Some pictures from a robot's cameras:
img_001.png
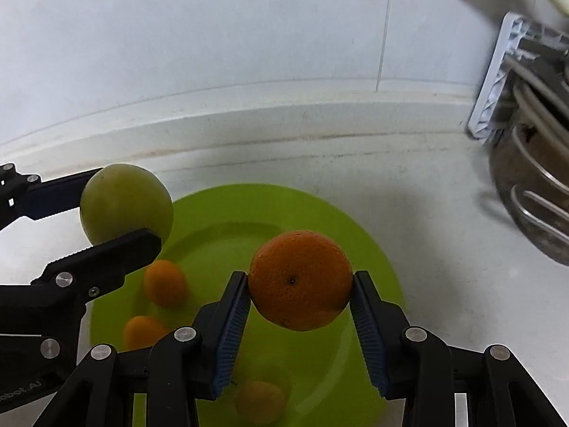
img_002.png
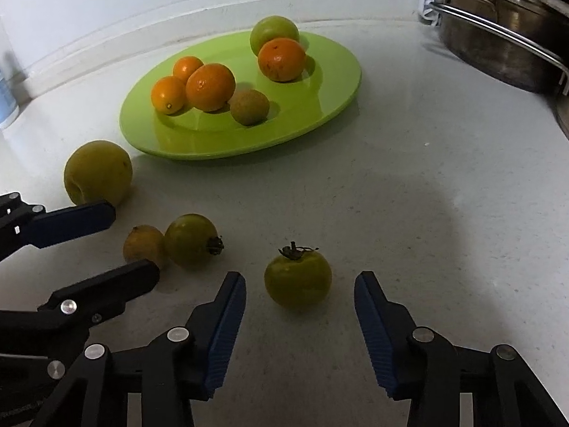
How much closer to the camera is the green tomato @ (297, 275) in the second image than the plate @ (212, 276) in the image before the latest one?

3.5 inches

